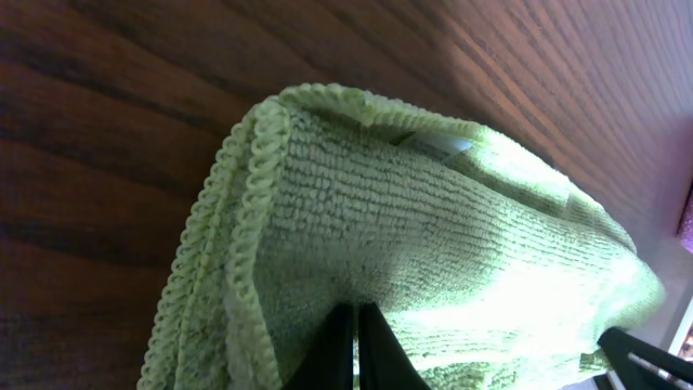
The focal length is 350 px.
what is distance between the point at column 152, row 77 and the point at column 518, row 202
Give it in cm.
=> Just about 11.4 centimeters.
Camera-wise, the point at column 237, row 50 or the point at column 476, row 46, which is closer?
=> The point at column 237, row 50 is closest.
i need the depth for the point at column 277, row 145
Give it in cm.
=> Around 6.5 centimeters.
what depth is the point at column 585, row 341 at
Give it in cm.
=> I'd estimate 20.7 centimeters.
what is distance of the point at column 152, row 77 to the camera
Give it in cm.
=> Close to 5.7 centimeters.
What distance is there between the point at column 585, row 341 and the point at column 476, row 46? Give it in cm.
=> Best guess: 19.7 centimeters.
